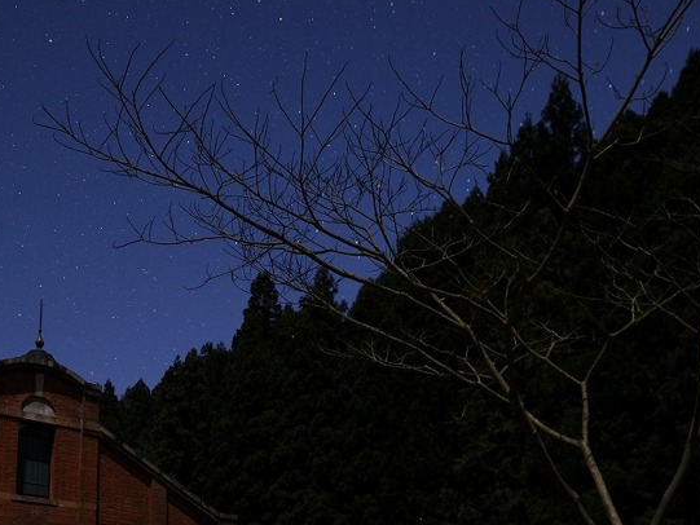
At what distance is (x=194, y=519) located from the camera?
31476 mm

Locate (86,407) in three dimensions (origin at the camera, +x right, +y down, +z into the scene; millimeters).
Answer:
(-7994, 4411, 29614)

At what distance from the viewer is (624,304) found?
1412 centimetres

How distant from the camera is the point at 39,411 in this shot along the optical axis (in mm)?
28549

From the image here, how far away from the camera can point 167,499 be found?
101 feet

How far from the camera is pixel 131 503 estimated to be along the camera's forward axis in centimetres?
3005

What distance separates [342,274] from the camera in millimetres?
11479

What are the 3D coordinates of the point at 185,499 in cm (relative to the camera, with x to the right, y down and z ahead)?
(-525, 760, 3133)

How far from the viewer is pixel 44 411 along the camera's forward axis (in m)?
28.6

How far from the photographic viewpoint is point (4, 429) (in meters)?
27.7

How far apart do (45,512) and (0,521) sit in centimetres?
140

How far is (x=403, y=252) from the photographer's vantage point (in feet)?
38.0

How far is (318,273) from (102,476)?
19.2 meters

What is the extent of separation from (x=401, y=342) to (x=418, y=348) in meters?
1.19

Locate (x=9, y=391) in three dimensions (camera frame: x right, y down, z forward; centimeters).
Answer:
(-979, 370, 2802)
